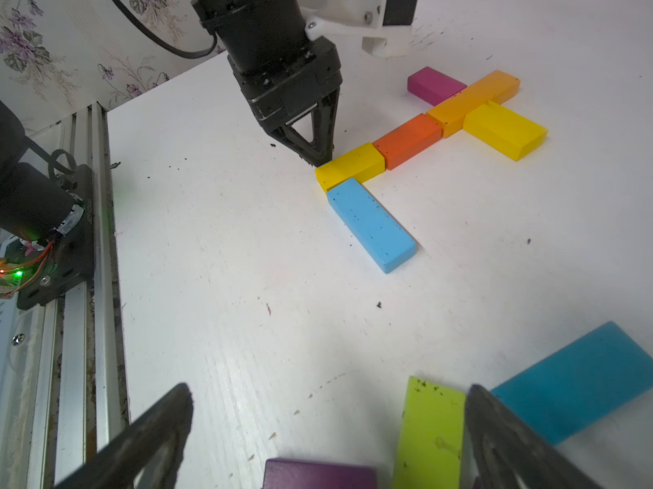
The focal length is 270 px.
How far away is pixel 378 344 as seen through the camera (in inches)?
7.21

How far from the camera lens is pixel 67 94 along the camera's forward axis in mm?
473

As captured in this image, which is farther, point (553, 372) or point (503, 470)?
point (553, 372)

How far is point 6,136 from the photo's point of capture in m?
0.242

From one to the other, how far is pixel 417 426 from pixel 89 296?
300 mm

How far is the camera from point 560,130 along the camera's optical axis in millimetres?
246

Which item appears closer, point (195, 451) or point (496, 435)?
point (496, 435)

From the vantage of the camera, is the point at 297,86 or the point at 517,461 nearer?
the point at 517,461

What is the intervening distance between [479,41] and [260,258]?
14.41 inches

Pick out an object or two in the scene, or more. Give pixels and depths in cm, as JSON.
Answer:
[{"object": "teal block", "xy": [580, 381], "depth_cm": 14.4}, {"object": "purple block", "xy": [320, 474], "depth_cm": 14.3}, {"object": "magenta block", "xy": [434, 84], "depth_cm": 29.5}, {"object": "lime block", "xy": [430, 427], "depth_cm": 14.3}, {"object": "light blue block", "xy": [370, 224], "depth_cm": 21.8}]

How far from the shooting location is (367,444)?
0.156 m

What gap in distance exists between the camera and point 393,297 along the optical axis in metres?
0.198

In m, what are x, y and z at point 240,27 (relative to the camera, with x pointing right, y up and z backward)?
(-0.055, 0.130, -0.174)

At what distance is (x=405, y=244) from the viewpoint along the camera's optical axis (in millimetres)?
202

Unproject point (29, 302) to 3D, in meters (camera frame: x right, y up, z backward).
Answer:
(-0.280, -0.051, -0.253)

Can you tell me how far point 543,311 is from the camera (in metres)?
0.174

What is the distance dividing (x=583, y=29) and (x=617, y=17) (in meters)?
0.039
